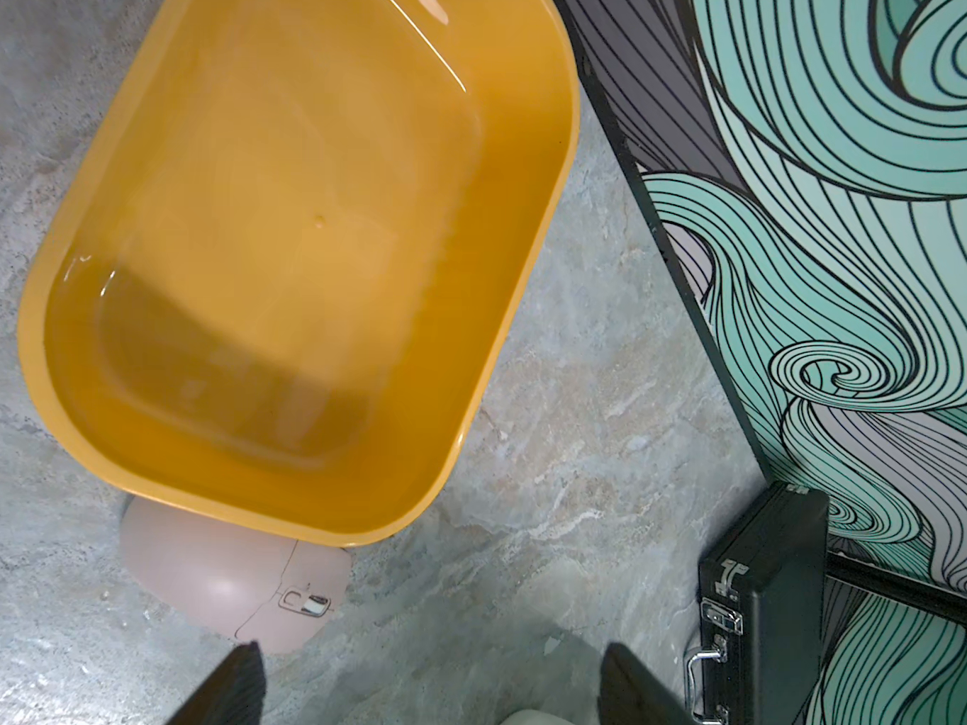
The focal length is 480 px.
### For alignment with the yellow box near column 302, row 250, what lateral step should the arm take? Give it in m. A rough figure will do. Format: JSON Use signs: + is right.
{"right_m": -0.06}

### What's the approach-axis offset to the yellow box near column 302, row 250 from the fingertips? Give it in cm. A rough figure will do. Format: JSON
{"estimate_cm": 17}

